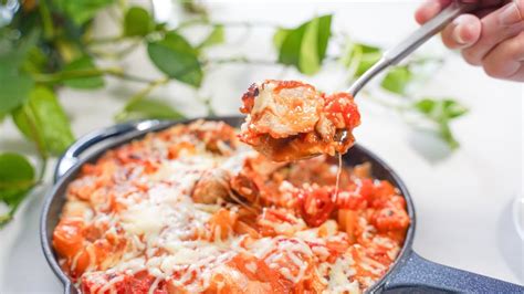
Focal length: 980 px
**Question:** Give me the depth of the cherry tomato seen at (316, 205). A rough figure will do.
**Answer:** ~63 centimetres

**Question:** How long is the food on spoon seen at (297, 121) in actual size? A rough figure will do.
**Answer:** ~7 centimetres

**Question:** If you stretched a string from the cherry tomato seen at (316, 205) straight to the skillet handle seen at (95, 140), how long would it be? A rough figure will do.
**Answer:** ~18 centimetres

